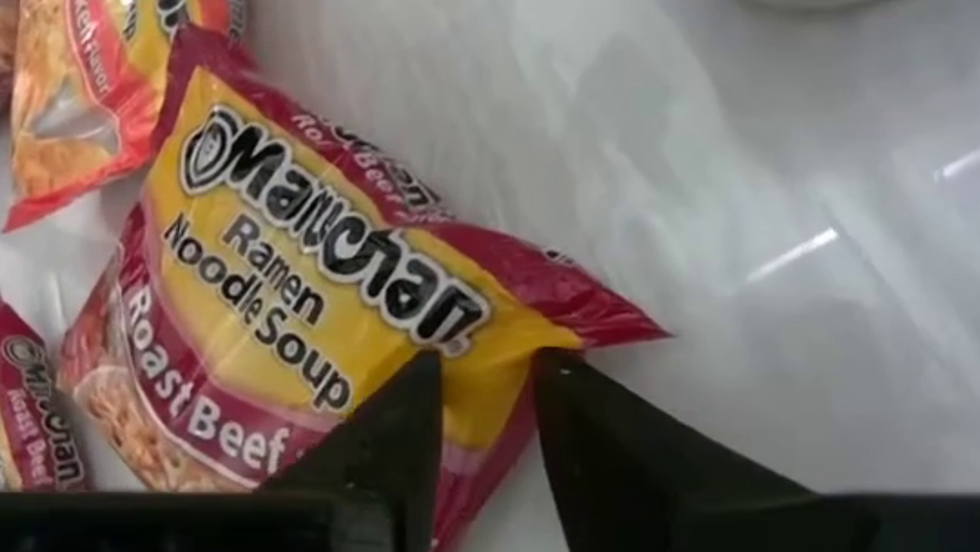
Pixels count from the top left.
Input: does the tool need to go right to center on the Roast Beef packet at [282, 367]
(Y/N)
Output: N
